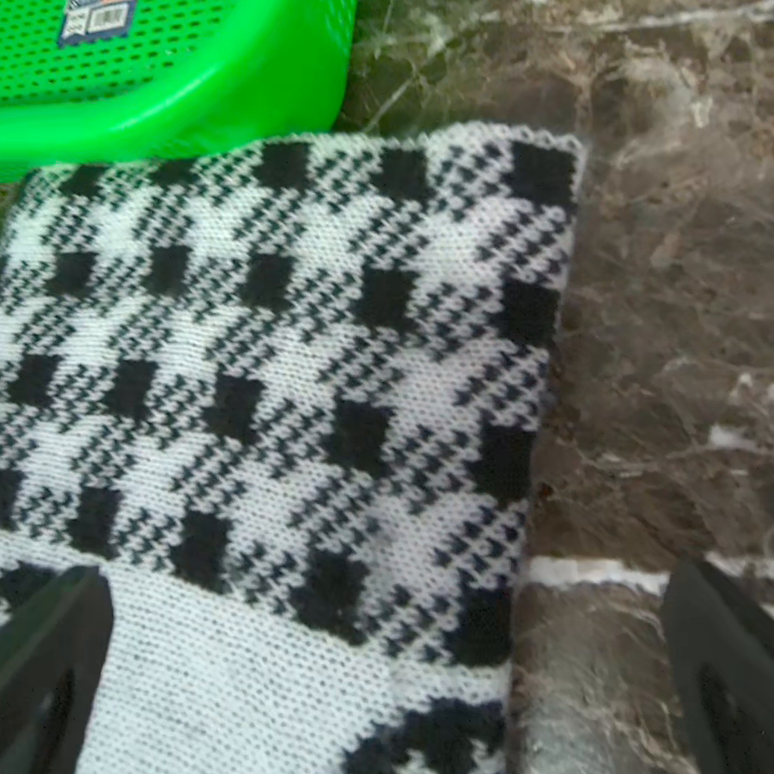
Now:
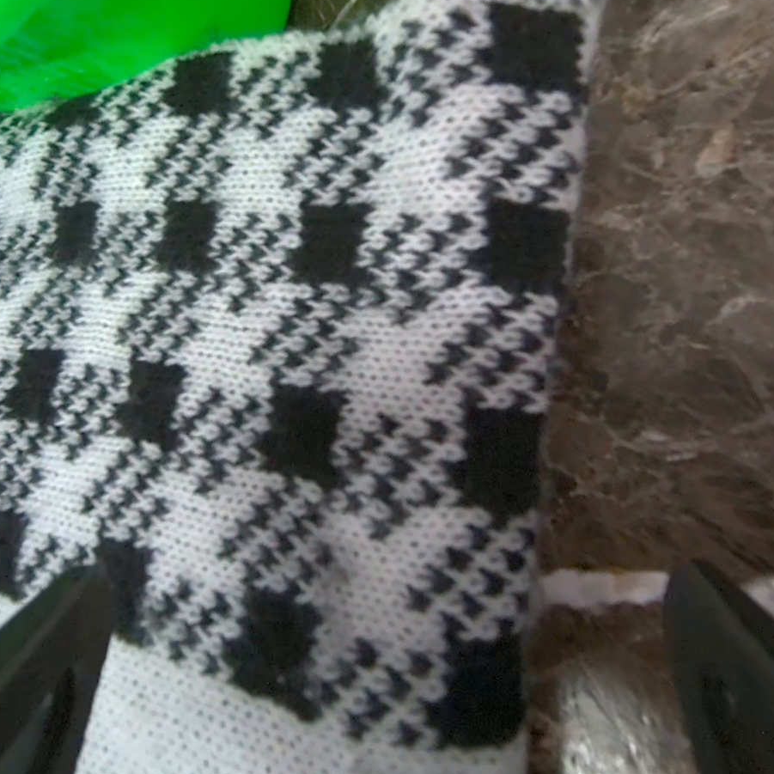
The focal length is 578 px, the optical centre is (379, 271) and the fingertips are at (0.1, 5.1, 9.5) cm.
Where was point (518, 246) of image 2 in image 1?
[524, 313]
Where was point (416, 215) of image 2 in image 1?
[453, 284]
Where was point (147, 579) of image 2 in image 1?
[227, 542]
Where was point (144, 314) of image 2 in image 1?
[229, 339]
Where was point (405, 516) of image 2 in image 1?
[435, 498]
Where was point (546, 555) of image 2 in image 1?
[530, 540]
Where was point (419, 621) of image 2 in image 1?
[442, 574]
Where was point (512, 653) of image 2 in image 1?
[506, 601]
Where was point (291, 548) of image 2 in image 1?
[346, 520]
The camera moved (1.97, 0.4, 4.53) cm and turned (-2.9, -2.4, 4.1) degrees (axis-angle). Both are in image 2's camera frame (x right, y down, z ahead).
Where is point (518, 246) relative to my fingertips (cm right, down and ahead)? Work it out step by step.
Match in image 1: (524, 313)
Lens distortion: small
Corrected for the turn = (524, 313) rotated by (2.9, 2.4, -4.1) degrees = (551, 273)
Parallax in x = 551 - 518 = 33 px
Pixels from centre = 551 - 379 = 172 px
Depth = (focal length · move right - pixels from centre · move ahead) / parallax = (578 · 1.97 - 172 · 4.53) / 33 = (1138.66 - 779.16) / 33 = 359.5 / 33 = 10.9 cm
Right of the camera = (x - centre x) · depth / focal length = (518 - 379) · 10.9 / 578 = 2.6 cm
Down from the camera = (y - centre y) · depth / focal length = (246 - 271) · 10.9 / 578 = -0.5 cm
Offset = (right, down, depth) - fingertips = (2.6, -0.5, 10.9) - (0.1, 5.1, 9.5) = (2.5, -5.6, 1.4) cm
Would closing now pinch that exact spot? no
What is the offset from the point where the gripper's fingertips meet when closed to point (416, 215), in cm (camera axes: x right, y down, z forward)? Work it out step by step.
Match in image 1: (453, 284)
Lens distortion: small
Corrected for the turn = (453, 284) rotated by (2.9, 2.4, -4.1) degrees = (477, 249)
Parallax in x = 477 - 416 = 61 px
Pixels from centre = 477 - 379 = 98 px
Depth = (focal length · move right - pixels from centre · move ahead) / parallax = (578 · 1.97 - 98 · 4.53) / 61 = (1138.66 - 443.94) / 61 = 694.72 / 61 = 11.4 cm
Right of the camera = (x - centre x) · depth / focal length = (416 - 379) · 11.4 / 578 = 0.7 cm
Down from the camera = (y - centre y) · depth / focal length = (215 - 271) · 11.4 / 578 = -1.1 cm
Offset = (right, down, depth) - fingertips = (0.7, -1.1, 11.4) - (0.1, 5.1, 9.5) = (0.6, -6.2, 1.9) cm
Would closing now pinch that exact spot? no
